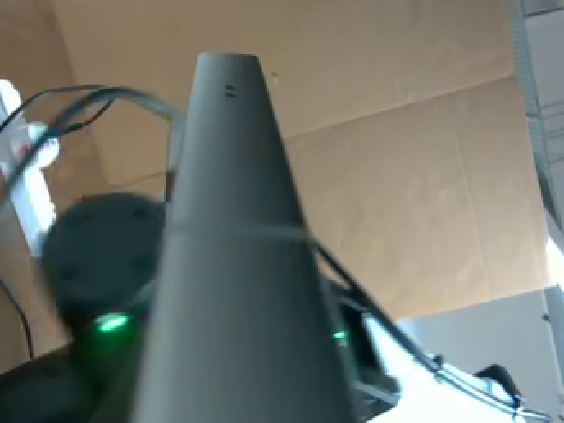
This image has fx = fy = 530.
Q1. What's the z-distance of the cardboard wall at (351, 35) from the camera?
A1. That's 95.7 cm.

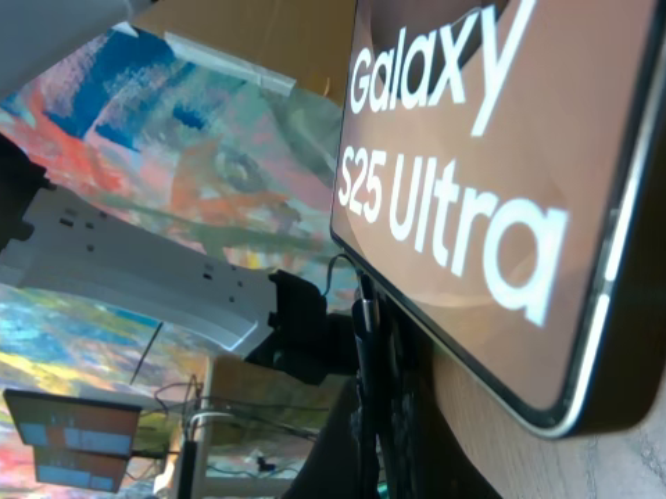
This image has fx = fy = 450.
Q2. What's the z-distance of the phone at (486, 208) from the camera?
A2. That's 4.8 cm.

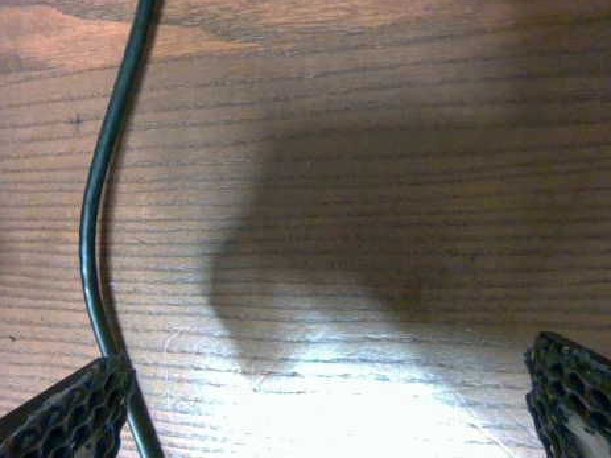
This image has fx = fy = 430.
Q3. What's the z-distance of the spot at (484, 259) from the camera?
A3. That's 11.0 cm.

